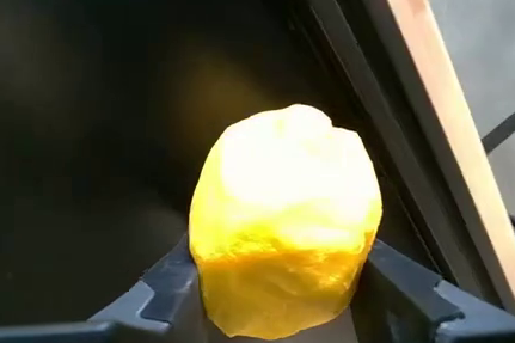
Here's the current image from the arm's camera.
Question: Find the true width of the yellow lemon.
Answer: roughly 4.3 cm

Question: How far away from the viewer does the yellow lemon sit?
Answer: roughly 7.6 cm

